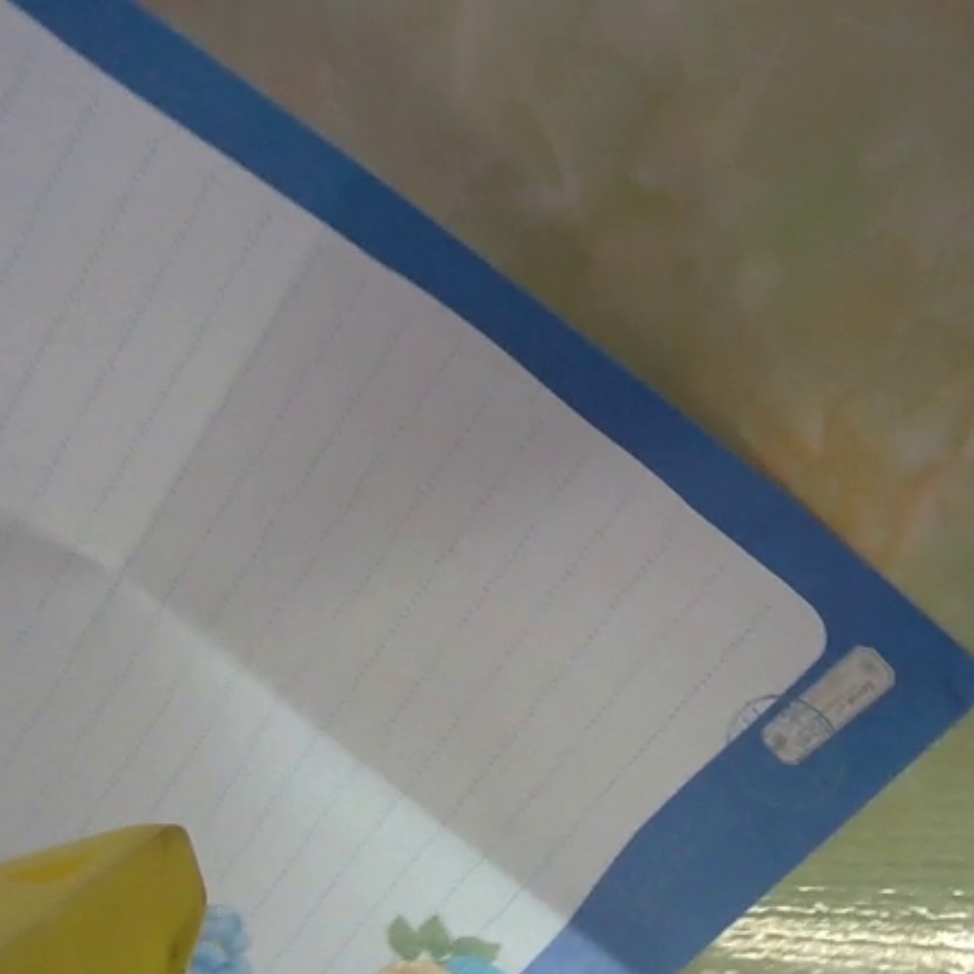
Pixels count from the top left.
Follow the gripper's pointing line: does it get within 0.031 m of the paper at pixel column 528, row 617? Return a boolean.
true
How far to go forward till I'm level with the paper? Tell me briefly.
0.066 m or so.
